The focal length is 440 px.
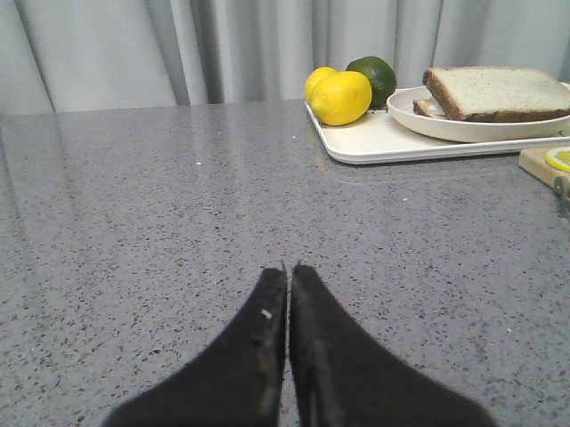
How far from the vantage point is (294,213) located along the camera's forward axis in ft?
1.095

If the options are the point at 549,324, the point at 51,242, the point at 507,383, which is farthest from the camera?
the point at 51,242

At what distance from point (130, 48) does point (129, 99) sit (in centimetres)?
7.6

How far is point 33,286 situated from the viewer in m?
0.266

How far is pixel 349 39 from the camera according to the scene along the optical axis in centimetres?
67.8

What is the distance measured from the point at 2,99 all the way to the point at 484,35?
30.44 inches

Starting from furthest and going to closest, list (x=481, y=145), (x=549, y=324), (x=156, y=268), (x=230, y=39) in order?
(x=230, y=39)
(x=481, y=145)
(x=156, y=268)
(x=549, y=324)

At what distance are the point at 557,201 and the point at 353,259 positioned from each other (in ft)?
0.563

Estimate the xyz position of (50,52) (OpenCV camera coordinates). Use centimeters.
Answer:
(-34.7, -20.9, 65.0)

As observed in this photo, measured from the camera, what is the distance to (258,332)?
85 mm

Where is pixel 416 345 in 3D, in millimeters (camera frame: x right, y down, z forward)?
(61, 71, 206)

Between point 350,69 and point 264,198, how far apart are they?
0.299 metres

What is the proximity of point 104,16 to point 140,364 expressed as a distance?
561 mm

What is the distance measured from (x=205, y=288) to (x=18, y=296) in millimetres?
110

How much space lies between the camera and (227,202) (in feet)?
1.176

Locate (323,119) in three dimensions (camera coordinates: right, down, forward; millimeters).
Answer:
(45, -88, 516)

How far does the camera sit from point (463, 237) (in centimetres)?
29.0

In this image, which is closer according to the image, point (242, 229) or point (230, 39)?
point (242, 229)

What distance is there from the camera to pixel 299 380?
9.4 cm

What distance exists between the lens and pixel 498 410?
0.569ft

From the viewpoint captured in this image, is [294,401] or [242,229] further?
[242,229]

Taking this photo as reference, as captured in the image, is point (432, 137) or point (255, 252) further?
point (432, 137)

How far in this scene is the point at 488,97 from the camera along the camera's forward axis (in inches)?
17.52
